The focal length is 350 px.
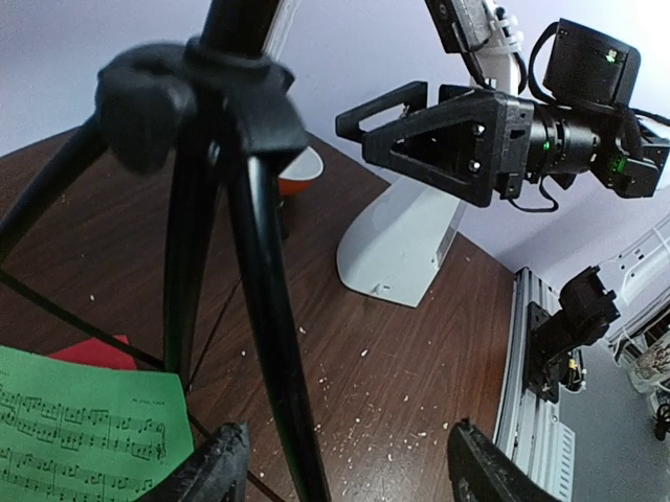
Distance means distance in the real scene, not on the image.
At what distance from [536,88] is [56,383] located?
42.6cm

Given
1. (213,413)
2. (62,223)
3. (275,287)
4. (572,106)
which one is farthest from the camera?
(62,223)

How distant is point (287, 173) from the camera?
1.617ft

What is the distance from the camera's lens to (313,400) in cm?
29.5

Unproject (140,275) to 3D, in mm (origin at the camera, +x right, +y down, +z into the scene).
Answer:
(-198, 14, 303)

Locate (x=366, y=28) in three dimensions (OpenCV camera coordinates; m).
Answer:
(0.041, -0.435, 0.560)

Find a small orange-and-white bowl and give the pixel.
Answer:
[298,172]

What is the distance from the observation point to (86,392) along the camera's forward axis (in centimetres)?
20.4

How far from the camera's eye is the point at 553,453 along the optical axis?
0.35m

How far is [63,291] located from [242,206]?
11.29 inches

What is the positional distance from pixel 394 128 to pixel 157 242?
284 mm

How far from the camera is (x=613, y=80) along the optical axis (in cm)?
17.9

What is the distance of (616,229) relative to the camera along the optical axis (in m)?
0.54

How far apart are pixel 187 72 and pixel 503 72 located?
191mm

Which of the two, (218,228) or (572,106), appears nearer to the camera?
(572,106)

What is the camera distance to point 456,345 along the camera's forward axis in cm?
41.7

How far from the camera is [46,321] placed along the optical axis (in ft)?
0.74

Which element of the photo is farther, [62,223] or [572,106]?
[62,223]
